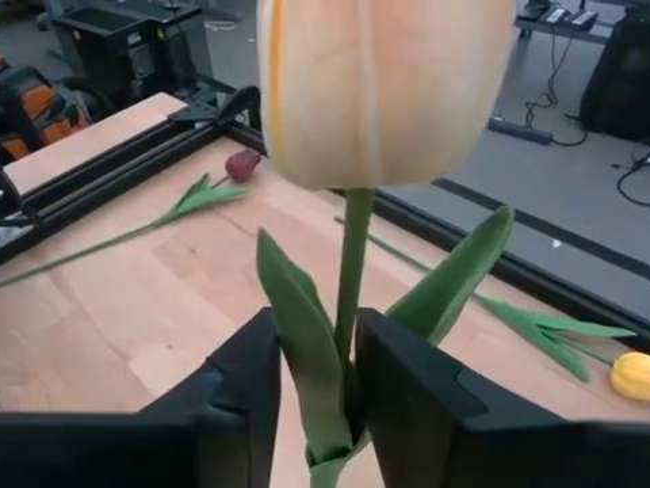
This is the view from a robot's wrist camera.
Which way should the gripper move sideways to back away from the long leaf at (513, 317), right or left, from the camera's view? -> Left
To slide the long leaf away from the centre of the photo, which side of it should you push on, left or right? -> Left
